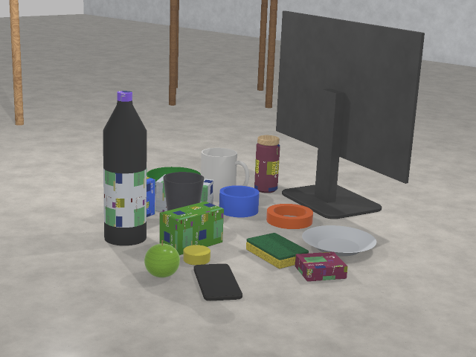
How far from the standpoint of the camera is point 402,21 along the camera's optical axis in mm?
4576

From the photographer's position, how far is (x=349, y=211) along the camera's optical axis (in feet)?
5.806

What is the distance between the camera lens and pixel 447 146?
2.469 meters

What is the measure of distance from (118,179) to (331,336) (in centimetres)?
54.7

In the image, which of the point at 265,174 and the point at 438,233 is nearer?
the point at 438,233

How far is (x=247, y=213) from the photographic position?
5.682 feet

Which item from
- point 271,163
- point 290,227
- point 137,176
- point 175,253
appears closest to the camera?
point 175,253

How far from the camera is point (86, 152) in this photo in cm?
221.5

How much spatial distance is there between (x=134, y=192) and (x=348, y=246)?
0.459 meters

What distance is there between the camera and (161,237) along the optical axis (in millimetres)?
1529

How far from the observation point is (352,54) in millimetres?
1721

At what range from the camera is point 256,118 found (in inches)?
108.69

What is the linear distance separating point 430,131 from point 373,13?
7.252 ft

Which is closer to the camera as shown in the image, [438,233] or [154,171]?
[438,233]

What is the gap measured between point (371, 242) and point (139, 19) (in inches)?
194.34

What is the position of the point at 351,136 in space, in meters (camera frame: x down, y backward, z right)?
(-0.099, -1.757, 0.266)

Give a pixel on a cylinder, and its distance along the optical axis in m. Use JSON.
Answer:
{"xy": [196, 254], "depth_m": 1.454}

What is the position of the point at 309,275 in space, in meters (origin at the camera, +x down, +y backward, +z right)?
(0.182, -1.403, 0.133)

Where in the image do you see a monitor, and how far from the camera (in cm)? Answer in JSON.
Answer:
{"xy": [347, 103], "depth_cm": 175.5}
